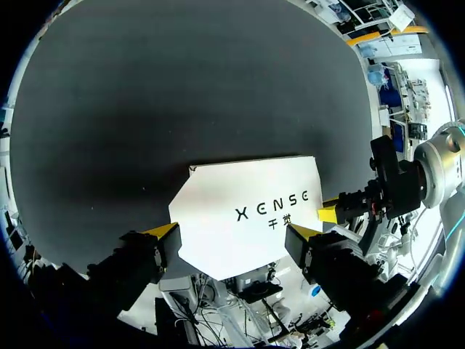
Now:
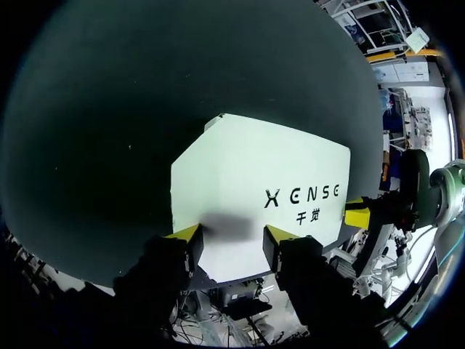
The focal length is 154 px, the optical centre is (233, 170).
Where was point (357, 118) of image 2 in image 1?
[335, 117]
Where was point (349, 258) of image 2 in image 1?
[355, 237]
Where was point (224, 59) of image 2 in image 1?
[195, 109]
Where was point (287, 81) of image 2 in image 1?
[252, 110]
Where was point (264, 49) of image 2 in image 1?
[228, 86]
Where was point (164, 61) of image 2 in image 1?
[151, 123]
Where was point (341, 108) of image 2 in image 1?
[313, 115]
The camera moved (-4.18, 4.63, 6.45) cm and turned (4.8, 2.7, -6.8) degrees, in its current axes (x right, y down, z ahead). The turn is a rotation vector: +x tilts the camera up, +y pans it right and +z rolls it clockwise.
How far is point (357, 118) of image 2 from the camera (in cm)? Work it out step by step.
In image 1: (335, 117)
Lens distortion: too large to triangulate
Depth ≈ 25.3 cm
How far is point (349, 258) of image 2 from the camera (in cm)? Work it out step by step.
In image 1: (355, 237)
Lens distortion: too large to triangulate
Depth ≈ 90.2 cm
